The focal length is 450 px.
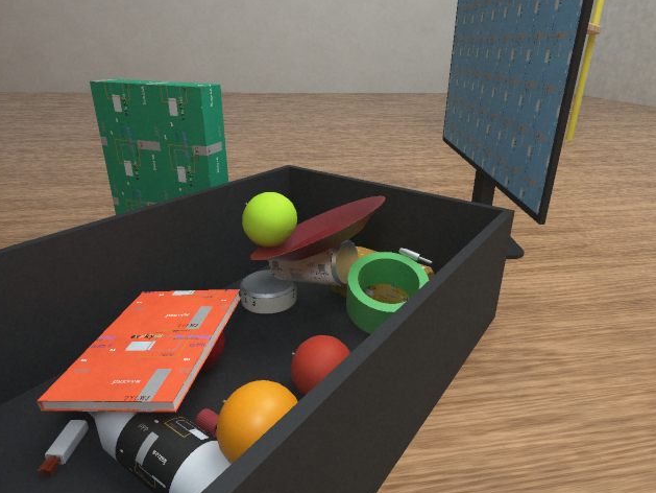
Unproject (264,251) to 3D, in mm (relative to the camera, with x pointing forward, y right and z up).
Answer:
(601, -85, -7)

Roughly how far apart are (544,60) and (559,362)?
405 mm

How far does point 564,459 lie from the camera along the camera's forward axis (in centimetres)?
43.5

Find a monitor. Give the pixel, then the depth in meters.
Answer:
(515, 85), 0.694 meters

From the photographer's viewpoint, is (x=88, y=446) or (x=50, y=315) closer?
(x=88, y=446)

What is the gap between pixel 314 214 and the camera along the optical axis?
2.605 ft

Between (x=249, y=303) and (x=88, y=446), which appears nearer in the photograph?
(x=88, y=446)

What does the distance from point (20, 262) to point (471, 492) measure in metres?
0.504

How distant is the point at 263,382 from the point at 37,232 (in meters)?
0.821

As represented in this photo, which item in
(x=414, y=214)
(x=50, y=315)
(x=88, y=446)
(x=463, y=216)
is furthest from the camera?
(x=414, y=214)

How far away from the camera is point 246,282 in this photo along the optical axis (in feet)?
2.231

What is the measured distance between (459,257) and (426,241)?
22.0 cm

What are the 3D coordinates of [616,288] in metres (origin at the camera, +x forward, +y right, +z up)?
(0.744, 0.491, -0.072)

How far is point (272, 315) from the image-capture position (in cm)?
66.0

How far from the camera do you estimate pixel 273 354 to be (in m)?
0.578

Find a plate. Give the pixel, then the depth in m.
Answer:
(321, 230), 0.637 m

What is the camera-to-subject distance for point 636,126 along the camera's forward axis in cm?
233.8

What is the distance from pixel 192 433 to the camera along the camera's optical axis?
38.8cm

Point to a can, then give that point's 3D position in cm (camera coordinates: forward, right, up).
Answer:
(267,294), at (64.9, -8.8, -6.9)

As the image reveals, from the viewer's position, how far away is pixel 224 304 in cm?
52.4
